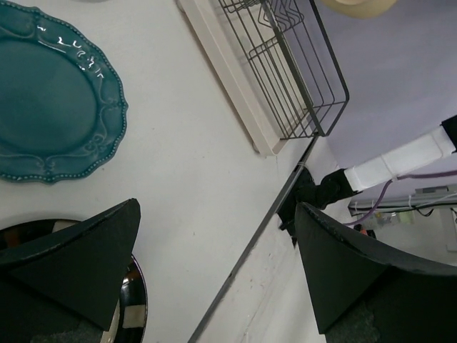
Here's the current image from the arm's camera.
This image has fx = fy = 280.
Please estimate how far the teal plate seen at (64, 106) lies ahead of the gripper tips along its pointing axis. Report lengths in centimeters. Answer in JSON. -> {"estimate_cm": 19.7}
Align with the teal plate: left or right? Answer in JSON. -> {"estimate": "left"}
